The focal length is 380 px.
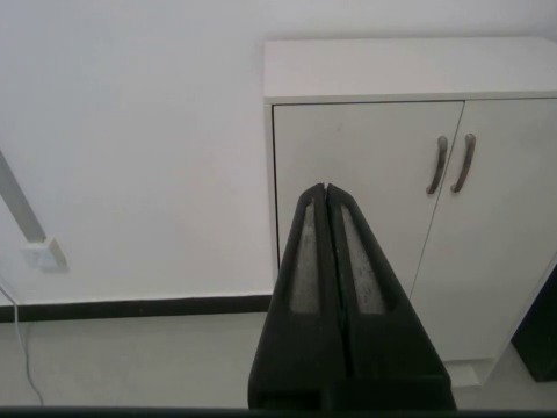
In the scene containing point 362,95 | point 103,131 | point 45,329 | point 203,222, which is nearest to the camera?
point 362,95

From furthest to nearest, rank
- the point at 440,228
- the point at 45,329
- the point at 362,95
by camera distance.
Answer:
1. the point at 45,329
2. the point at 440,228
3. the point at 362,95

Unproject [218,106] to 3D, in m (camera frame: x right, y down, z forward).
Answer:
(-0.107, -0.184, 0.689)

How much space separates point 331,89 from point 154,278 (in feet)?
2.307

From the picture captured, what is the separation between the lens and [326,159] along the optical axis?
1.534 ft

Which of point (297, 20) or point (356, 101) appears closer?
point (356, 101)

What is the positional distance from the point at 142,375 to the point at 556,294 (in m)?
0.937

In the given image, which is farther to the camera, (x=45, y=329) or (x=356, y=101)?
(x=45, y=329)

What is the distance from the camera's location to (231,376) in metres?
0.899

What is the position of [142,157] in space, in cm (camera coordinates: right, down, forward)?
(-26.3, -10.0, 74.7)

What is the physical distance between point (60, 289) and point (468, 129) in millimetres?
973

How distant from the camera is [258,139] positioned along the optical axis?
2.367 ft

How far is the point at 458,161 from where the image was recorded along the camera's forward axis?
48.3 cm

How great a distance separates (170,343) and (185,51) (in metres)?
0.693

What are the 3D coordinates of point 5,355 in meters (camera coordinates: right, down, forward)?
(-0.676, 0.364, 0.960)

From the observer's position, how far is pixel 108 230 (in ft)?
2.804

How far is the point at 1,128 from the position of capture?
0.704 meters

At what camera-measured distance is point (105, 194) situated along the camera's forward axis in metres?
0.796

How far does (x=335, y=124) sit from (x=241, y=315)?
707mm

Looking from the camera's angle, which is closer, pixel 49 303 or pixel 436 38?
pixel 436 38

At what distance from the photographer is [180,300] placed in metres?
0.990

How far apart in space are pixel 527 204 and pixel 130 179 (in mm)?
701

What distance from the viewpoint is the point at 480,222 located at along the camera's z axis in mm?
546
